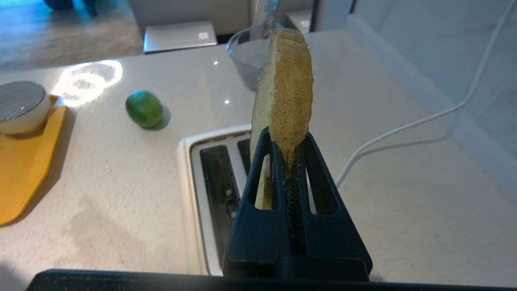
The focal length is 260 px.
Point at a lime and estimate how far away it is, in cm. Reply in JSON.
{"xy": [144, 108], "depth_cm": 48.0}
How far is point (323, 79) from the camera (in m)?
0.62
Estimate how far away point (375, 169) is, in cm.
46.6
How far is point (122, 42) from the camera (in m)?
2.27
